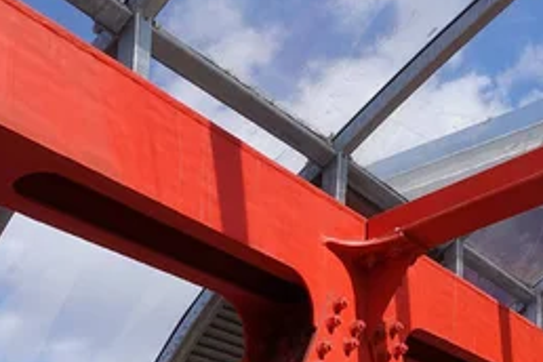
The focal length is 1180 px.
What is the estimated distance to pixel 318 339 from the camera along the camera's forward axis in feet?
20.1

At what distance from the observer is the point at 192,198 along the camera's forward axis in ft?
17.8

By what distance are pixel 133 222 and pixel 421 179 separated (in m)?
5.55

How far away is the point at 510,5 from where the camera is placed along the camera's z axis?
358 inches

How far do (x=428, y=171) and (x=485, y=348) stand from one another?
2860mm

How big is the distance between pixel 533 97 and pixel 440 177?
1.04 m

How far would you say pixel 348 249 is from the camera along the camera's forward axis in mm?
6475

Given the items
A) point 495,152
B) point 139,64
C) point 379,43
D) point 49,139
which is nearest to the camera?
point 49,139

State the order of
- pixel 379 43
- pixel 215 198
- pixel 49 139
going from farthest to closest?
pixel 379 43 > pixel 215 198 > pixel 49 139

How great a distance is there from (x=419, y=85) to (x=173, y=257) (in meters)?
3.96

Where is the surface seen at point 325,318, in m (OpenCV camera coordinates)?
(0.28, 0.73, 6.23)

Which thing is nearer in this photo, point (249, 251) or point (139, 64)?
point (249, 251)

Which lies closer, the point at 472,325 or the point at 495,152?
the point at 472,325

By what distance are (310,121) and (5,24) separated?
15.9ft

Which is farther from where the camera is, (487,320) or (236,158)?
(487,320)

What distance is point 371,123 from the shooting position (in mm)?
9417

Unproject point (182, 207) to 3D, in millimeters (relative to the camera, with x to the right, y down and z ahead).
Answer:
(-405, 118, 5323)

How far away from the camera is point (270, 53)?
27.3 ft

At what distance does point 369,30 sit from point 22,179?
4328 millimetres

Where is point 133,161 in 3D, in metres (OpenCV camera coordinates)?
(-0.59, -0.09, 5.06)

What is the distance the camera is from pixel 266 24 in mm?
8107

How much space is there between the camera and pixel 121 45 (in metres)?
7.23

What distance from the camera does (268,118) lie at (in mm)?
8739
